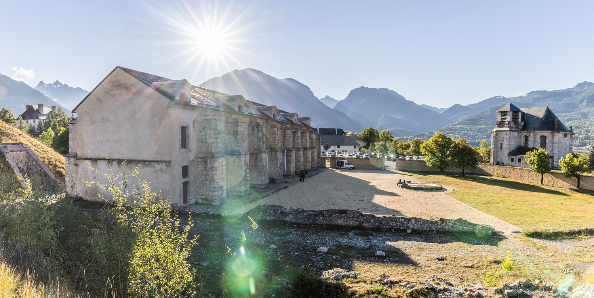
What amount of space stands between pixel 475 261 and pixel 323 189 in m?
21.0

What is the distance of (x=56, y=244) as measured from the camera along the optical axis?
9.37m

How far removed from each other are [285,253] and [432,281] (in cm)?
659

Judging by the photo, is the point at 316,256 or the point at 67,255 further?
the point at 316,256

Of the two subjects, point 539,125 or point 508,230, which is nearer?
point 508,230

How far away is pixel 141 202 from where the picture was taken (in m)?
7.61

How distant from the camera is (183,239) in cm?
765

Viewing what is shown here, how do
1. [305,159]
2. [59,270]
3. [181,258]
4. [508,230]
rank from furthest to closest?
[305,159], [508,230], [59,270], [181,258]

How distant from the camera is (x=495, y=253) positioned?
44.3 ft

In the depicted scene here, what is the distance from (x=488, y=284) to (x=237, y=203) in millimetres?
19176

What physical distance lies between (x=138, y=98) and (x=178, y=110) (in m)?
3.58

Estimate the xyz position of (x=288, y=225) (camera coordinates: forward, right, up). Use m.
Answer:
(18.67, -0.61, -5.24)

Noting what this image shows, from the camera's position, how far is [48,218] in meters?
9.17

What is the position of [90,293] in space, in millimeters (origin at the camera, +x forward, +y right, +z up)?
(7688, -5834, -4086)

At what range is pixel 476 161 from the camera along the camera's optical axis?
4669 cm

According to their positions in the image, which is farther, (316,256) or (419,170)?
(419,170)

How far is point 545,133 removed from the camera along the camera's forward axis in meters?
51.6

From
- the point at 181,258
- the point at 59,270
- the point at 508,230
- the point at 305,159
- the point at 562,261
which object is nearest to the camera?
the point at 181,258

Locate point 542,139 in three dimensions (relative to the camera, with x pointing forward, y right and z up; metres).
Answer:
(52.16, 47.11, 1.86)

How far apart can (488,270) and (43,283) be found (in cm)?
1569

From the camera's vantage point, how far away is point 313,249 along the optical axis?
14.1 m

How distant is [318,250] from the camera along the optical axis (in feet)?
45.1

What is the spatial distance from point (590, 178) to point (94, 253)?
160 ft
